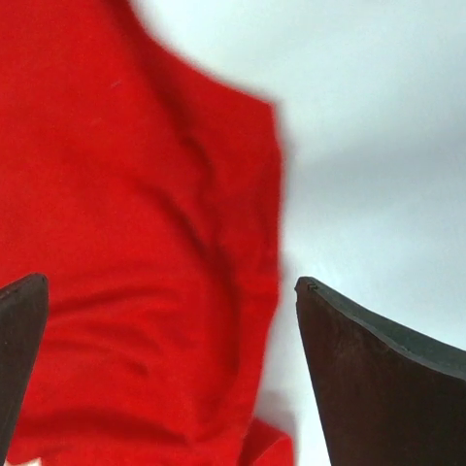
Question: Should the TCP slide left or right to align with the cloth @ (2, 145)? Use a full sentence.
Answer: Aligning the TCP with the cloth @ (2, 145) requires a shift to the left.

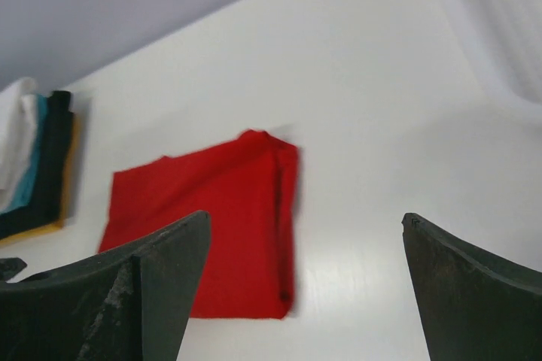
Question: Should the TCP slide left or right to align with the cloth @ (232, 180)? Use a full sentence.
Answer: Aligning the TCP with the cloth @ (232, 180) requires a shift to the left.

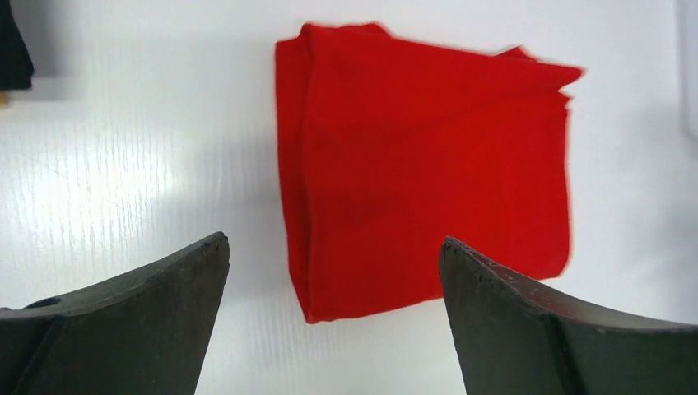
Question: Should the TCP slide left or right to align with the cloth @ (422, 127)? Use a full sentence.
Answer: Aligning the TCP with the cloth @ (422, 127) requires a shift to the right.

